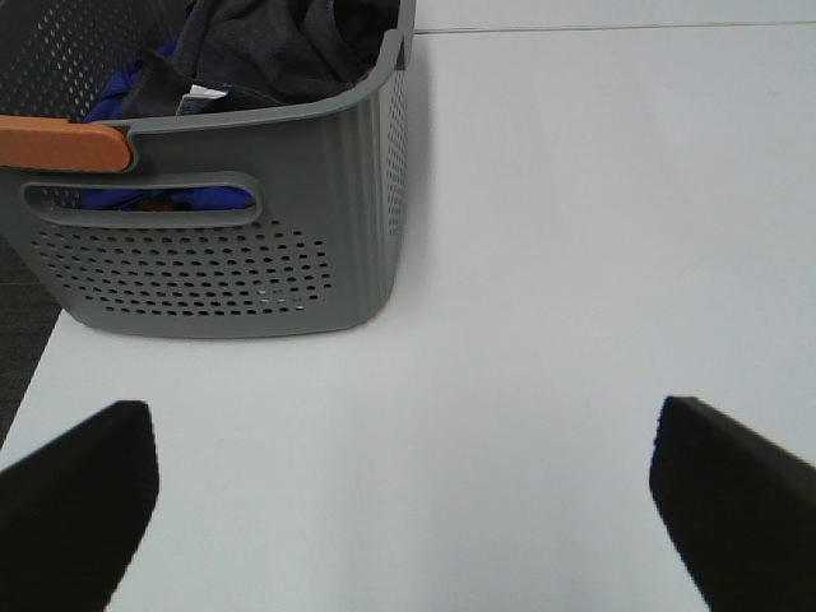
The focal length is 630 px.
For someone facing the lens head-on, which arm, right or left, could reach the dark grey cloth at column 274, row 43 without crossing their body? -> right
In photo terms, if a rope tied to the orange handle grip is pulled leftwards, does the orange handle grip move toward the centre or away from the centre? -> away from the centre
